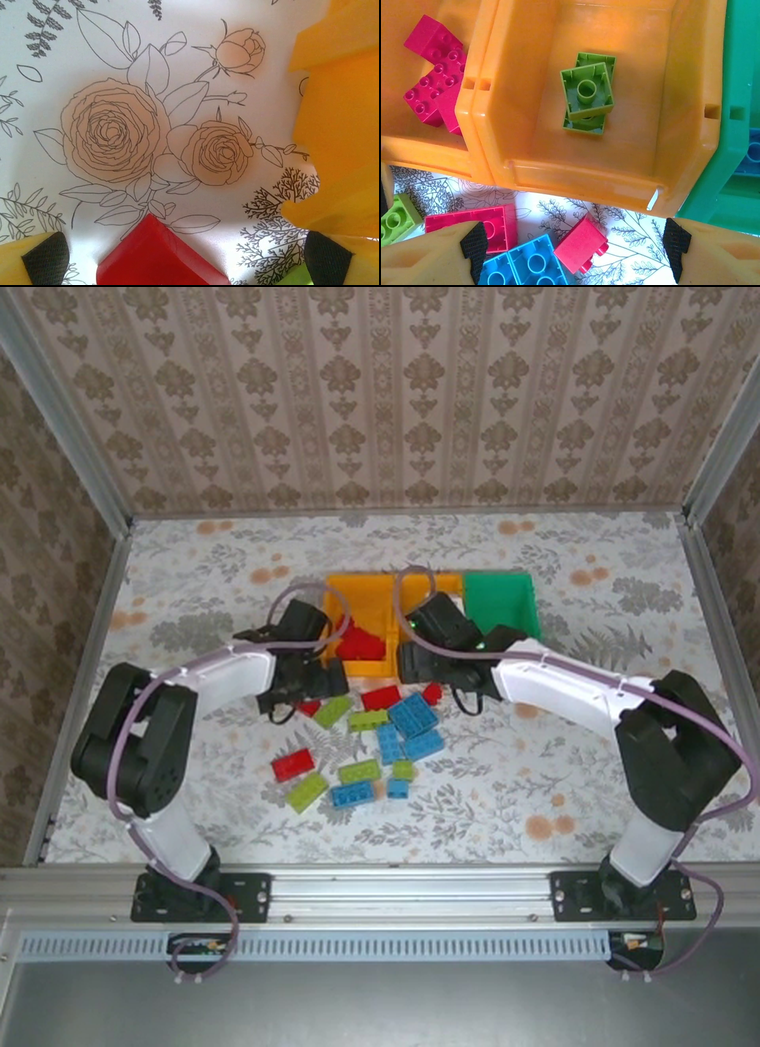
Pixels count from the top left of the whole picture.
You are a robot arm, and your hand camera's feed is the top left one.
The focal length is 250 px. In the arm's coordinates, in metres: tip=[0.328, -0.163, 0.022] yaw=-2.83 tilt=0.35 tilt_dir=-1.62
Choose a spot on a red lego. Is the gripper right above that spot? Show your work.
Red lego: at (160, 269)
Where the gripper would land: (186, 242)
Offset right in the picture ≈ -0.010 m
Offset up in the picture ≈ -0.005 m
Picture right, in the arm's axes = (cos(yaw), sin(yaw)) = (cos(-2.83), sin(-2.83)) = (-0.952, -0.307)
Picture up, in the arm's axes = (-sin(yaw), cos(yaw)) = (0.307, -0.952)
Move = offset right · picture right + offset up · picture up = -0.010 · (-0.952, -0.307) + (-0.005) · (0.307, -0.952) = (0.008, 0.008) m
Goal = tip + move = (0.328, -0.163) + (0.008, 0.008) = (0.336, -0.155) m
Length of the move = √(0.008² + 0.008²) = 0.011 m
Lined up (within 0.02 m)? 0.011 < 0.02, so yes
